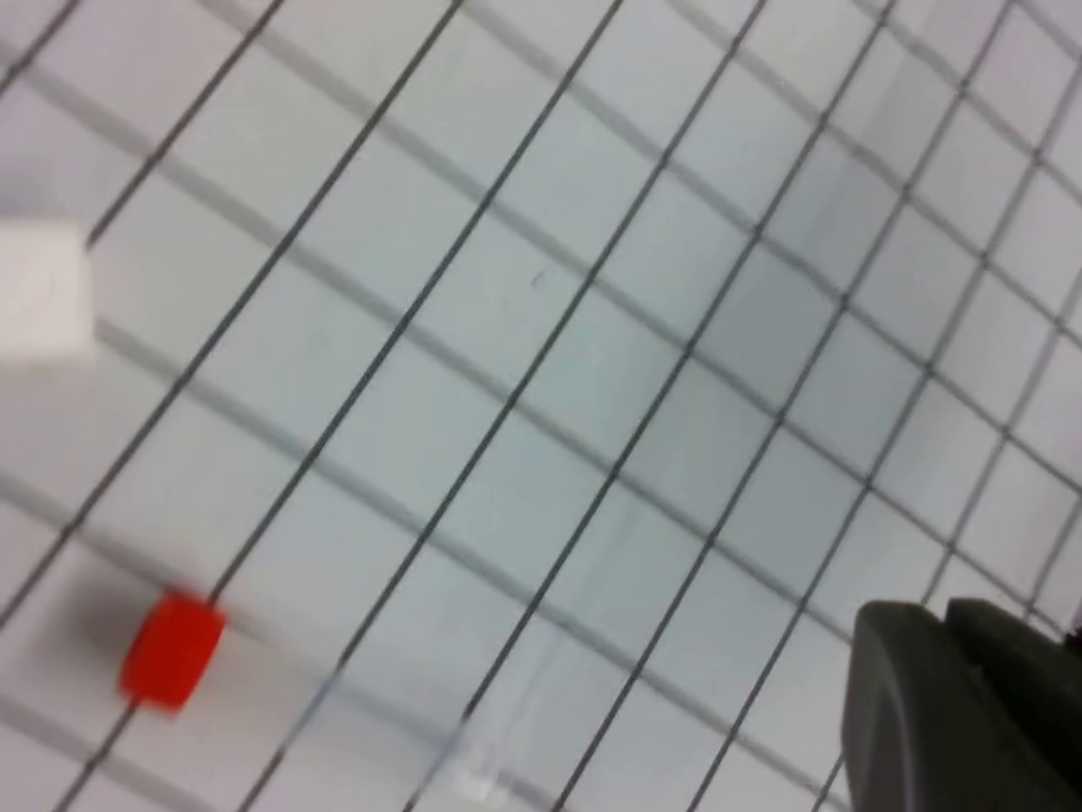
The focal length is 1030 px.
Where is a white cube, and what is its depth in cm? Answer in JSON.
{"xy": [36, 286], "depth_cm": 26.2}
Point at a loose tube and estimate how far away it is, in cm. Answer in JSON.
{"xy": [171, 647], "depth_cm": 28.0}
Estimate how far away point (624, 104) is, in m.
0.36
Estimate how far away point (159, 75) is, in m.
0.31
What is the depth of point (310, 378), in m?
0.31
